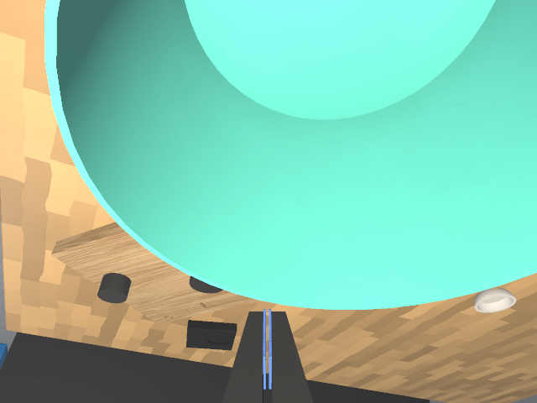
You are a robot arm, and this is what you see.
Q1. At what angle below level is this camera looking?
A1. 42°

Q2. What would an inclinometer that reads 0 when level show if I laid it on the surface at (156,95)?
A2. 85°

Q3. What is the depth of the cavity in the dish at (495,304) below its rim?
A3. 0.011 meters

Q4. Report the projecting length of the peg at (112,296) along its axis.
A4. 0.022 meters

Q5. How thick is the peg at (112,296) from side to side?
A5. 0.034 meters

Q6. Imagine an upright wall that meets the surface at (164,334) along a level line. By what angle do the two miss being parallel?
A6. 90°

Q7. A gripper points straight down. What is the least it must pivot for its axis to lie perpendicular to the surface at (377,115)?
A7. 82°

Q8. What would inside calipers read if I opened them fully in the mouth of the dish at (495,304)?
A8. 0.045 meters

